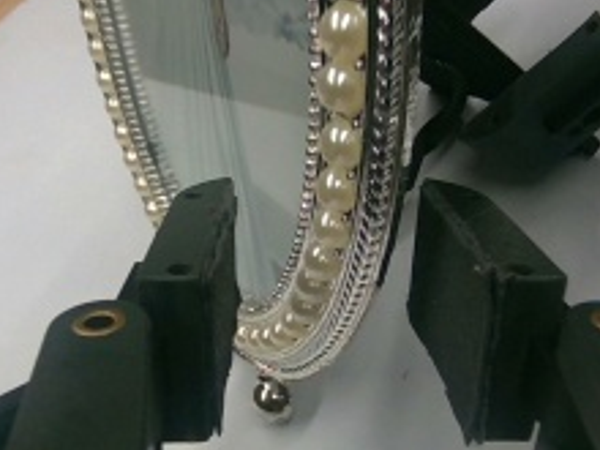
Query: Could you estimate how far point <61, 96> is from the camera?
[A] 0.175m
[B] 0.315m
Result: [B]
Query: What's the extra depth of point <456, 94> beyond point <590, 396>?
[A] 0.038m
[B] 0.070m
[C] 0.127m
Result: [C]
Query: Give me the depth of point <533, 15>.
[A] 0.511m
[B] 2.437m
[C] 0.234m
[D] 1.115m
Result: [C]
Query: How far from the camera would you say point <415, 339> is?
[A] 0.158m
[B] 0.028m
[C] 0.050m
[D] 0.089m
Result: [A]
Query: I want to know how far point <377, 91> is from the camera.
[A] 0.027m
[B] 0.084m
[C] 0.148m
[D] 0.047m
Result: [B]
